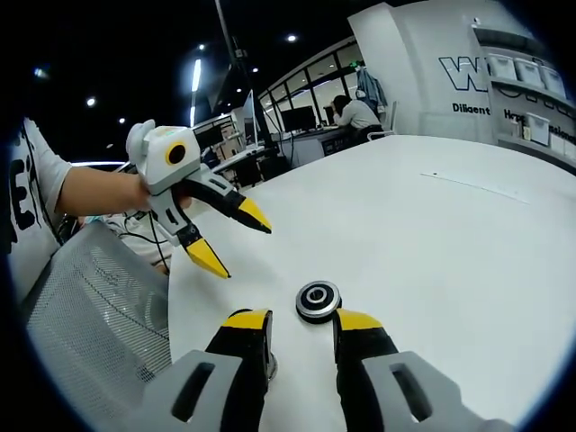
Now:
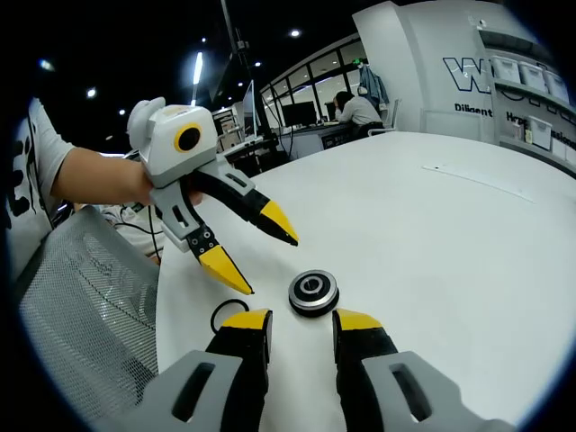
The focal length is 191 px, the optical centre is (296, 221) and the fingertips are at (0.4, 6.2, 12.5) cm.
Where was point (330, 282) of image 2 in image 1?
[334, 292]
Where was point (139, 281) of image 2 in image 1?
[145, 290]
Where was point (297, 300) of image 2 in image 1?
[304, 309]
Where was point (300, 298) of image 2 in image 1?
[306, 307]
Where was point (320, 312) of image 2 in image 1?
[324, 319]
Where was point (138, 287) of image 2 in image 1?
[144, 295]
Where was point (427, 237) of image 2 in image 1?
[423, 245]
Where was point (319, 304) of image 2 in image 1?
[324, 312]
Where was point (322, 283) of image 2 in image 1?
[326, 293]
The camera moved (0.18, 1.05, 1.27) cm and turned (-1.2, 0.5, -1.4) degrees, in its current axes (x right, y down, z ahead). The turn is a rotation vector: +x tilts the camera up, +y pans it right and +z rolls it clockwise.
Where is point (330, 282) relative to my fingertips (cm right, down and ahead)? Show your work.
In image 1: (334, 292)
Lens distortion: small
With the camera's turn undone = (334, 292) rotated by (1.2, -0.5, 1.4) degrees = (330, 288)
Parallax in y = 288 - 282 = 6 px, too small to triangulate
Estimated depth ≈ 15.1 cm
Right of the camera ≈ 2.9 cm
Down from the camera ≈ 5.0 cm
Offset = (right, down, depth) - fingertips = (2.9, 5.0, 15.1) - (0.4, 6.2, 12.5) = (2.5, -1.2, 2.6) cm
Would the fingertips close on that exact spot? no
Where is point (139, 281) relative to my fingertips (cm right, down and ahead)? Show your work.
In image 1: (145, 290)
Lens distortion: too large to triangulate
Estimated depth ≈ 21.4 cm
Right of the camera ≈ -24.8 cm
Down from the camera ≈ 9.5 cm
Offset = (right, down, depth) - fingertips = (-24.8, 9.5, 21.4) - (0.4, 6.2, 12.5) = (-25.2, 3.3, 8.9) cm
Would the fingertips close on that exact spot? no
